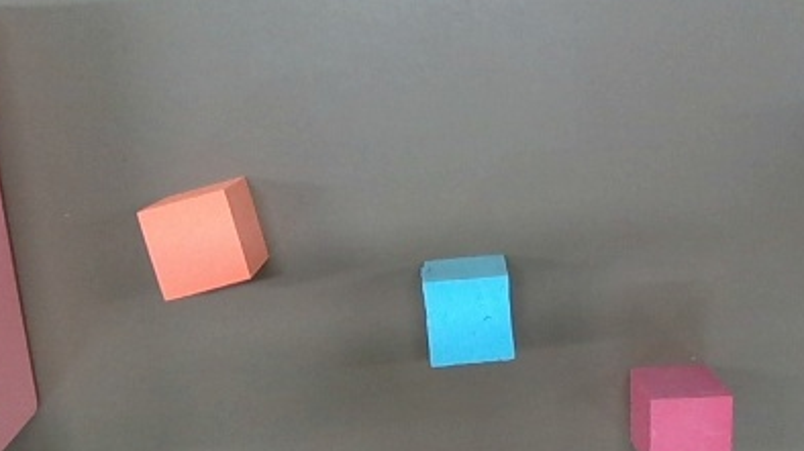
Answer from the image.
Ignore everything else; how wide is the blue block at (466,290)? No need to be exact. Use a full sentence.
Edge to edge, the blue block at (466,290) spans 0.05 meters.

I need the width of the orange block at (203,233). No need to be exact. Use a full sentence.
The true width of the orange block at (203,233) is 0.07 meters.

